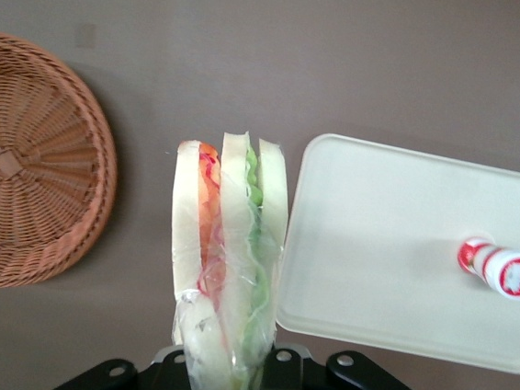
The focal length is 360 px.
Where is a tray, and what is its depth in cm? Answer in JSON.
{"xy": [364, 283], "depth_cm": 47.6}
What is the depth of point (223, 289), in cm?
12.1
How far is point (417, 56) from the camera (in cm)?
44.3
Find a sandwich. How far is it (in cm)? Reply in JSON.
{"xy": [228, 236], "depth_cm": 12.8}
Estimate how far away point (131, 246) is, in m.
0.47
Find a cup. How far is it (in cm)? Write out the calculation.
Location: (503, 270)
Endpoints: (492, 289), (506, 249)
Size in pixels = √((506 - 492)² + (289 - 249)²) = 42 px
Actual size ≈ 4.8 cm
Depth = focal length × actual size / size in pixels = 360 × 4.8 / 42 = 41.1 cm
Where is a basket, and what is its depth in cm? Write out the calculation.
Location: (71, 211)
Endpoints: (39, 47), (39, 281)
Size in pixels = 281 - 47 = 234 px
Actual size ≈ 26.7 cm
Depth = focal length × actual size / size in pixels = 360 × 26.7 / 234 = 41.1 cm
